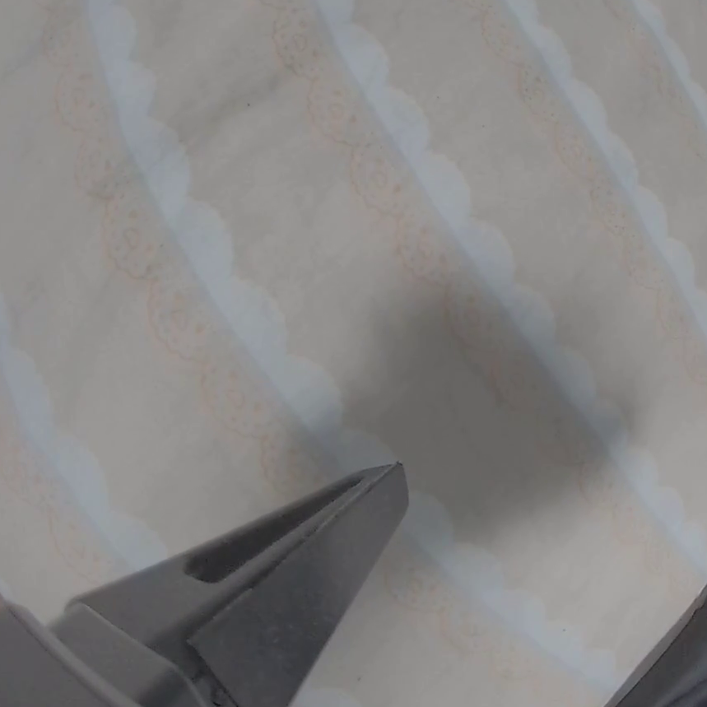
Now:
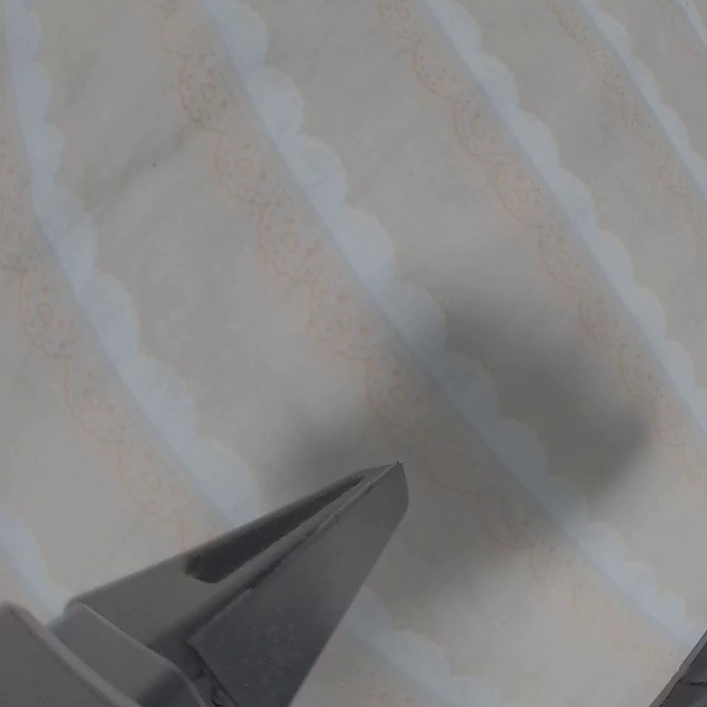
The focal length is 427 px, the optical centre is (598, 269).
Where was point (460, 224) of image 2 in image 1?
[526, 173]
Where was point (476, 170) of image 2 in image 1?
[538, 127]
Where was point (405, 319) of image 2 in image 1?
[479, 252]
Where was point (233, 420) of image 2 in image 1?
[321, 339]
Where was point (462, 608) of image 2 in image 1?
[518, 522]
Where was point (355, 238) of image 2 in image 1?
[436, 179]
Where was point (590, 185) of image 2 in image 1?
[632, 147]
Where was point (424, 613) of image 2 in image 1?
[485, 526]
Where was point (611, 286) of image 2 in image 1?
[650, 235]
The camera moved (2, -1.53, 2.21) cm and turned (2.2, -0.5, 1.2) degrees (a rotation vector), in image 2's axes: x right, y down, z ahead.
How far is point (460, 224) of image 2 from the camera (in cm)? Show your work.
Same point in image 1: (526, 173)
Lens distortion: small
With the camera's turn undone = (526, 173) rotated by (-2.2, 0.5, -1.2) degrees = (529, 192)
Parallax in x = 529 − 460 = 69 px
Pixels from centre = 529 − 598 = -69 px
Depth = (focal length × move right − pixels from centre × move ahead) / parallax = (427 × 2 − (-69) × 2.21) / 69 = (854 − (-152.49)) / 69 = 1006.49 / 69 = 14.6 cm
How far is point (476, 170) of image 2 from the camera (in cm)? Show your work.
Same point in image 1: (538, 127)
Lens distortion: small
With the camera's turn undone = (538, 127) rotated by (-2.2, 0.5, -1.2) degrees = (540, 146)
Parallax in x = 540 − 476 = 64 px
Pixels from centre = 540 − 598 = -58 px
Depth = (focal length × move right − pixels from centre × move ahead) / parallax = (427 × 2 − (-58) × 2.21) / 64 = (854 − (-128.18)) / 64 = 982.18 / 64 = 15.3 cm
